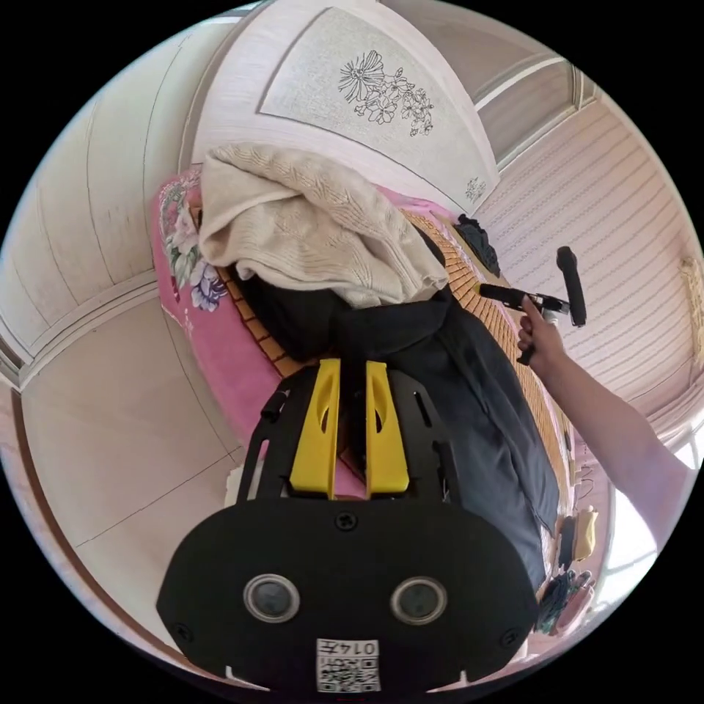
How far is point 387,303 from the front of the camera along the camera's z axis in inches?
8.43

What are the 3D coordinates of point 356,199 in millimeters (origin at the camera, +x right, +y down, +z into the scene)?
(3, -148, 159)

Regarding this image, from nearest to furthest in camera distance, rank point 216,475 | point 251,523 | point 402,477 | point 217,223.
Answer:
1. point 251,523
2. point 402,477
3. point 217,223
4. point 216,475

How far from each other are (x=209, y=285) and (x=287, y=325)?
0.12 metres

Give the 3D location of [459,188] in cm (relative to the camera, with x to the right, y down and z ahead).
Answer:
(64.9, -104.3, 90.3)

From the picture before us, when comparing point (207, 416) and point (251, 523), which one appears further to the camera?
point (207, 416)

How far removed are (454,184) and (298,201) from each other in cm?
123.3

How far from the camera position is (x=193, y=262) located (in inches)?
7.49

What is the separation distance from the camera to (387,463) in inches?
2.65

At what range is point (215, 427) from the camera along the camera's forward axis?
557 millimetres

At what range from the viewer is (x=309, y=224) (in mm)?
183

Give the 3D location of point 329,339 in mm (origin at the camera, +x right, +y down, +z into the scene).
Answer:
(-22, -18, 186)

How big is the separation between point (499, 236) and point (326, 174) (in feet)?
6.60

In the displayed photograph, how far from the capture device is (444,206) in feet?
3.39

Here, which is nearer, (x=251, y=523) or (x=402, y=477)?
(x=251, y=523)

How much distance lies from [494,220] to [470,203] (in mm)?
374

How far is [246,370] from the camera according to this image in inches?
7.18

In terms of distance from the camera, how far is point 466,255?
0.87 metres

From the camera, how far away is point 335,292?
0.668 feet

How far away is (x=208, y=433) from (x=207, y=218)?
63.1 cm

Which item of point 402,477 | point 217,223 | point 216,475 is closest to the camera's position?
point 402,477

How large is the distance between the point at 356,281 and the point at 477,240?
143.0 centimetres

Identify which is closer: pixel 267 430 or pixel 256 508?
pixel 256 508
